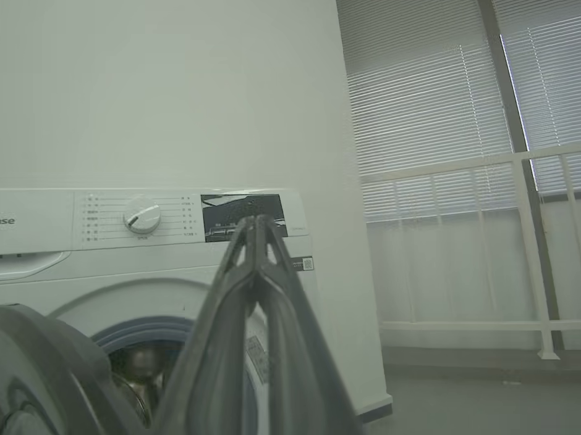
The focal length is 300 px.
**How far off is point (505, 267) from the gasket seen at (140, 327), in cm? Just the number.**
194.4

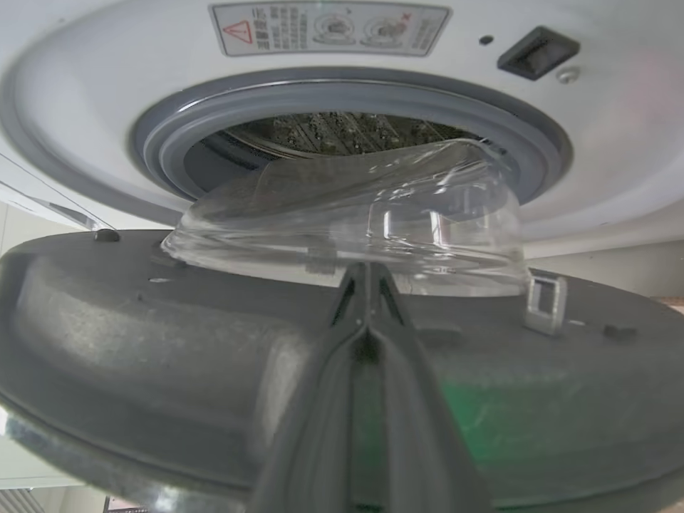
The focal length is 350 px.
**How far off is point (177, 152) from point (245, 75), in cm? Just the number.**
10.4

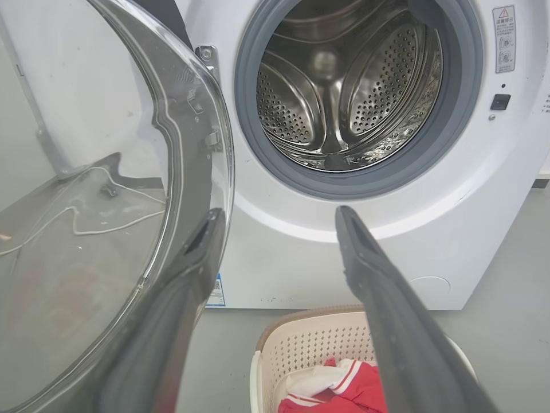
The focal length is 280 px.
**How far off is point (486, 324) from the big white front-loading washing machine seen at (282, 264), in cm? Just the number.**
49.8

